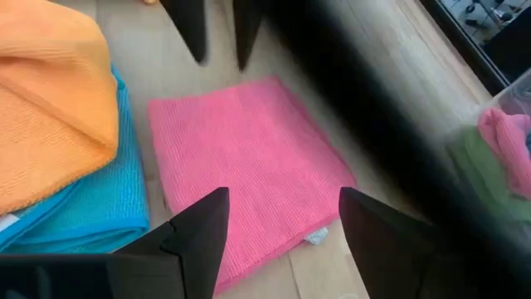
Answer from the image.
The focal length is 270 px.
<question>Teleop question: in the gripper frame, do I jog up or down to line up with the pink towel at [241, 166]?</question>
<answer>Down</answer>
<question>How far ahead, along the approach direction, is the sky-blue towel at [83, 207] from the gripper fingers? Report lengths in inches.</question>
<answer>Around 2.0 in</answer>
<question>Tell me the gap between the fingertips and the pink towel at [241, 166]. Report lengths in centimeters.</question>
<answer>Around 12.8 cm</answer>
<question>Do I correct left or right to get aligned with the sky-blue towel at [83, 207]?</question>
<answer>Left</answer>
